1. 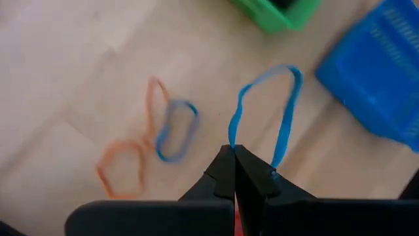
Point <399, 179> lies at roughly 307 mm from the camera.
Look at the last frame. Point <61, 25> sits 214 mm from the camera.
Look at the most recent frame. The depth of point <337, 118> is 281 mm.
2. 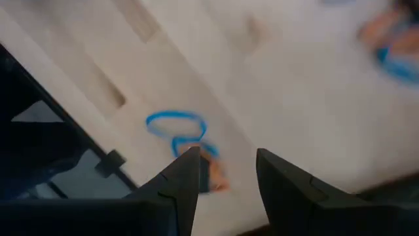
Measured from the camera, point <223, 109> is 238 mm away.
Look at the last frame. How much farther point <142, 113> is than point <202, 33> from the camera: 53 mm.
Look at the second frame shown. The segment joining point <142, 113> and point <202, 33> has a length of 121 mm.
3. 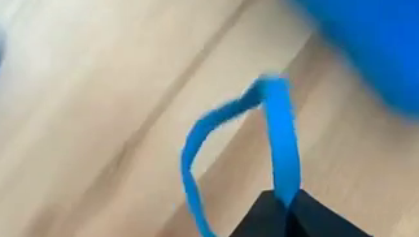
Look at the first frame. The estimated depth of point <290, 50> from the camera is 262 mm.
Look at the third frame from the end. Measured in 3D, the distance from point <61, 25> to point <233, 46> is 183 mm.
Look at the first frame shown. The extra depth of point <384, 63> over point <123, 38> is 60 mm.
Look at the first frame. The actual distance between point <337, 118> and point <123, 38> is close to 281 mm.
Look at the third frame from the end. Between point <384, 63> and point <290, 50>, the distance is 140 mm.
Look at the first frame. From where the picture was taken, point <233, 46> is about 249 mm away.
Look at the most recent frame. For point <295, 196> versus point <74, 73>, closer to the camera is point <295, 196>.
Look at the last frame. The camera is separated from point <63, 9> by 224 mm.
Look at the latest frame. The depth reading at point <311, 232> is 76 mm.
